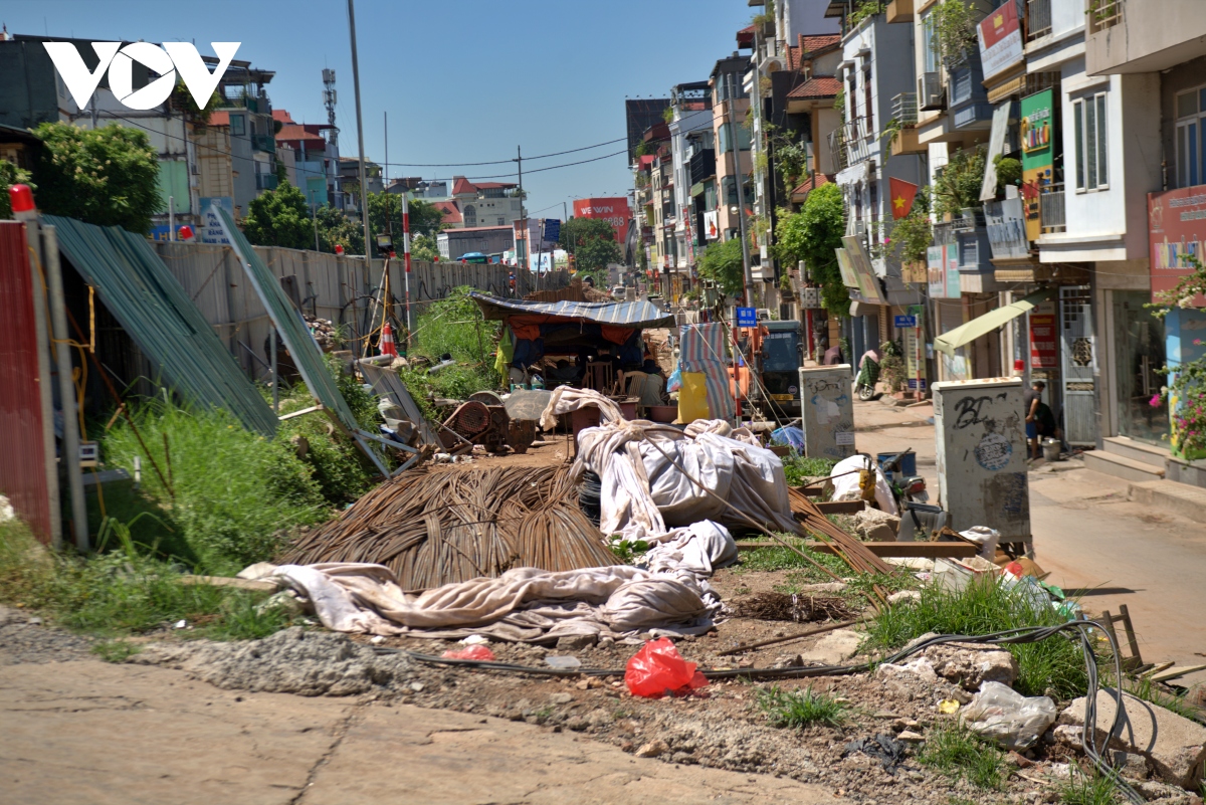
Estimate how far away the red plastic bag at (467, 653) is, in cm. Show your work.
Edges: (441, 655), (494, 658)
Real size ≈ 31.1 cm
Size in the image = √((494 - 441)² + (658 - 655)²) = 53 px
Focal length ≈ 1070 px
Distance from the camera = focal length · real size / size in the image = 1070 · 31.1 / 53 = 627.9 cm
